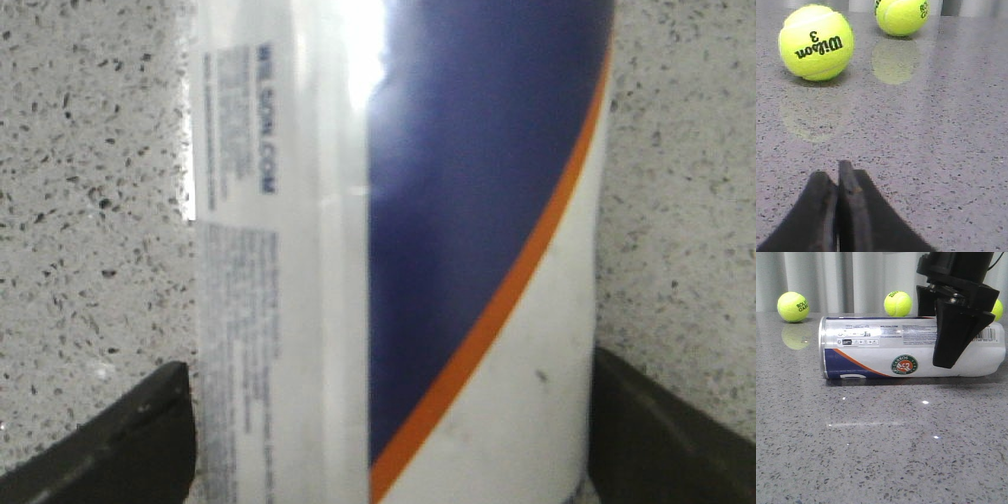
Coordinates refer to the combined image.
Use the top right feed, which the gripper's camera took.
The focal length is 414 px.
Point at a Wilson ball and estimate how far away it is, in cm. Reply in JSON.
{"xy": [816, 42], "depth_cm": 36.5}
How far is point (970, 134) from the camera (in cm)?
31.2
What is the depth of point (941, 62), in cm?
46.1
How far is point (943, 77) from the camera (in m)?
0.419
